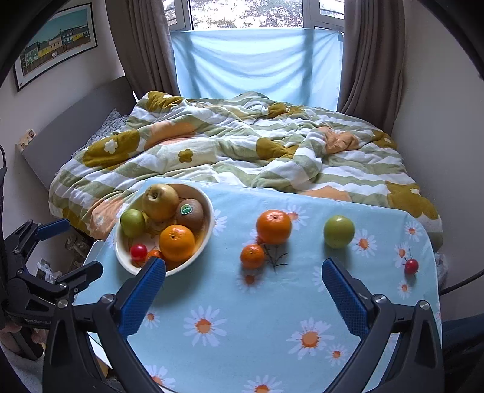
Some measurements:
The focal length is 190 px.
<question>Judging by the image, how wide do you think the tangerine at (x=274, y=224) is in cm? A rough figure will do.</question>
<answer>5</answer>
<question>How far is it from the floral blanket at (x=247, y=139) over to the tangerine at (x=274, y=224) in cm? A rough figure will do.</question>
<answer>56</answer>
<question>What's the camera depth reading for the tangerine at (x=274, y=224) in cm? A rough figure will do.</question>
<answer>28</answer>
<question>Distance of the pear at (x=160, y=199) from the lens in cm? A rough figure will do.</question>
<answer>30</answer>
